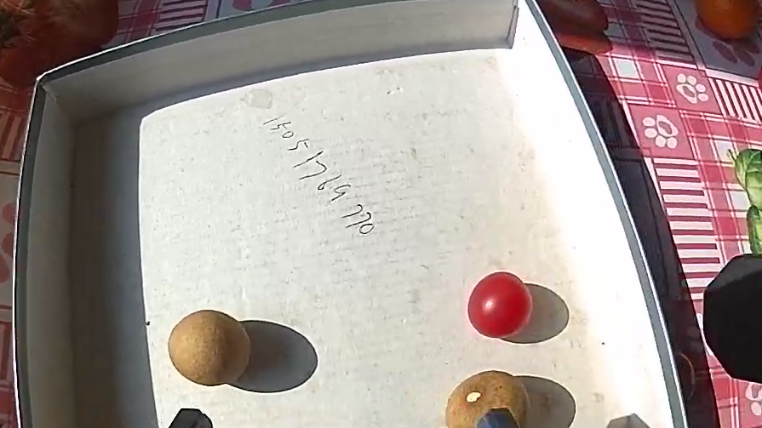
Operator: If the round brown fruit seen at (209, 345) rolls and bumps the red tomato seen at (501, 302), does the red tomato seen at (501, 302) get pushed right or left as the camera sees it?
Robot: right
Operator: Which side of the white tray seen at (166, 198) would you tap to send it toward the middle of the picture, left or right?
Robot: left
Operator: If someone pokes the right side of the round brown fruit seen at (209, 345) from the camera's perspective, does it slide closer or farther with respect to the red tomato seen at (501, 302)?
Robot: farther
